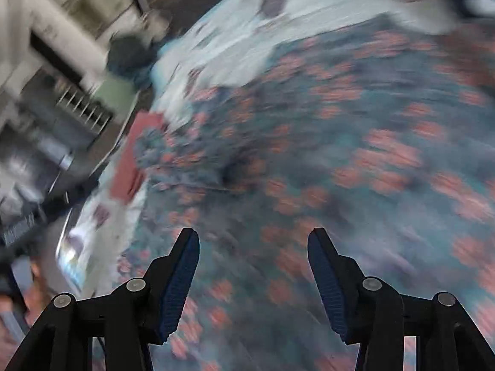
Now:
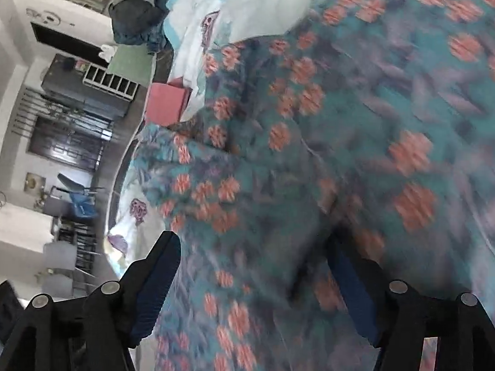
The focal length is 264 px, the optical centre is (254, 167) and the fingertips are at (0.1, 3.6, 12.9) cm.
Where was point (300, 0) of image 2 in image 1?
[255, 69]
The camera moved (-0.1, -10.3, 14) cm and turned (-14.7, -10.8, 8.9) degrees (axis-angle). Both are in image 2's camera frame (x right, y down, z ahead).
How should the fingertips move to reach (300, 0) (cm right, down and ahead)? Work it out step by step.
In image 1: (255, 69)
Lens distortion: too large to triangulate
Depth ~ 18.5 cm
Right of the camera ~ 3.8 cm
Down from the camera ~ -13.9 cm
Offset = (right, down, depth) - fingertips = (3.8, -13.9, 18.5) - (0.1, 3.6, 12.9) = (3.7, -17.5, 5.6) cm
Would the fingertips close on that exact spot? no
